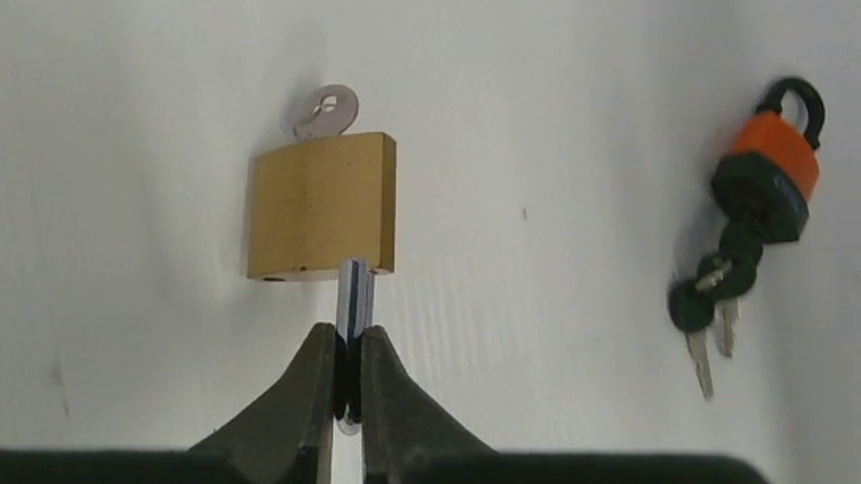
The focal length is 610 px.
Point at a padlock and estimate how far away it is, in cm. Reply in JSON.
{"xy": [764, 178], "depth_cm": 25.3}
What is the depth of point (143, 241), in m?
0.19
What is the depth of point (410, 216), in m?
0.22
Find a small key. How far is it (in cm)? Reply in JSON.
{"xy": [692, 310], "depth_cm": 25.7}
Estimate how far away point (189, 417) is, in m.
0.19
